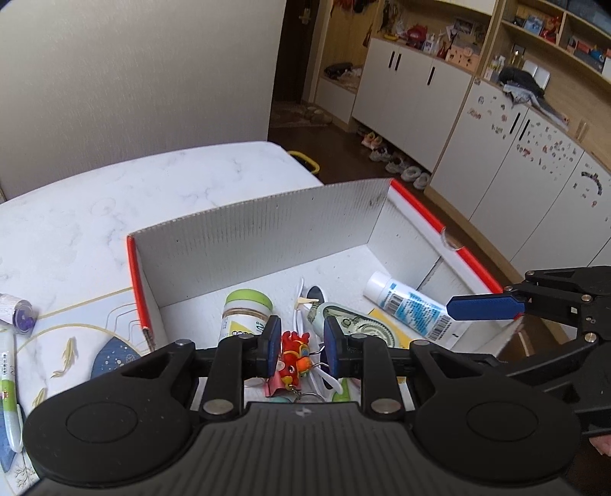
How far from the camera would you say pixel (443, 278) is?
approximately 27.1 cm
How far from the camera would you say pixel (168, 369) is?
approximately 7.4 cm
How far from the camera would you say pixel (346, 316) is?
approximately 23.8 cm
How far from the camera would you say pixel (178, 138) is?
approximately 104.0 cm
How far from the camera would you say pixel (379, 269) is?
approximately 35.5 cm
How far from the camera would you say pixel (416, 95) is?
approximately 169.5 cm
